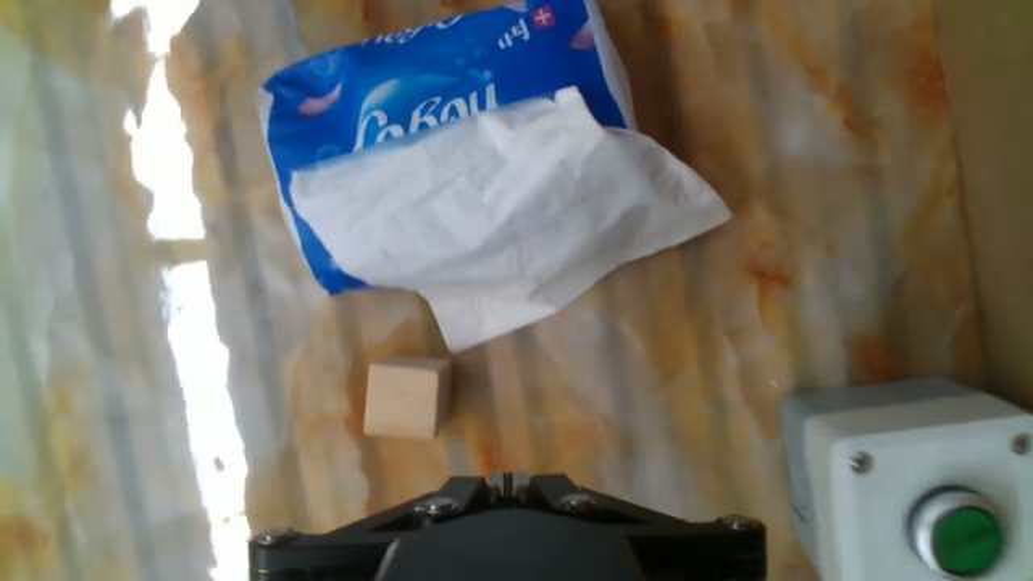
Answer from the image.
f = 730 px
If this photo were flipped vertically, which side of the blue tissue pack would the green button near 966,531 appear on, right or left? Right.
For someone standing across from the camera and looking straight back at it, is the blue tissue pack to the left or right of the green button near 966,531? Right.
